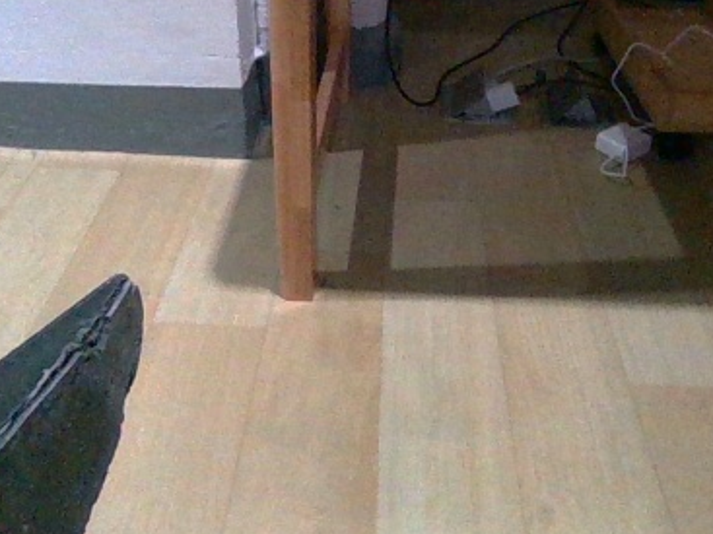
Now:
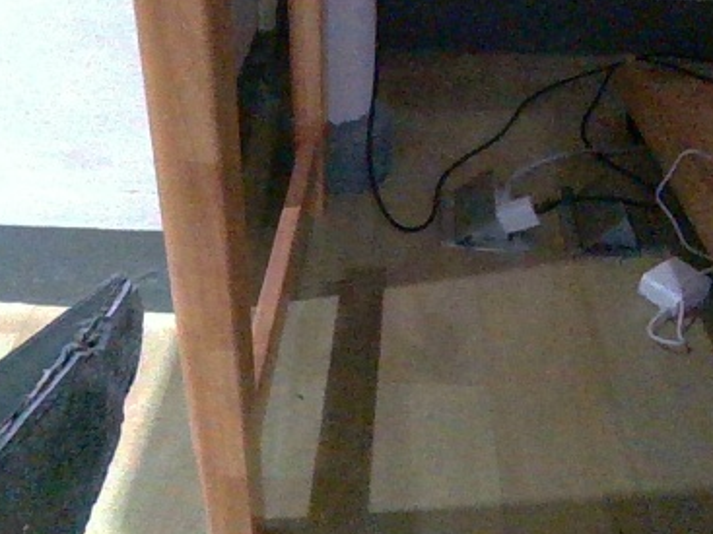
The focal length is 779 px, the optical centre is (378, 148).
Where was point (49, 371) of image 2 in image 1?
on the gripper
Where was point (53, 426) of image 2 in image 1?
on the gripper
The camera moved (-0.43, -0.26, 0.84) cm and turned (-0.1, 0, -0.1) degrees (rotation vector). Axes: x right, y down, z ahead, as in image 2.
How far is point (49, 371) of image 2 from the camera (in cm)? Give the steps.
Match in image 1: it moves with the camera, so can't triangulate
Estimated depth: about 7.9 cm
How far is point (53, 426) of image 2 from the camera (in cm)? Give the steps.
Match in image 1: it moves with the camera, so can't triangulate
Estimated depth: about 7.9 cm
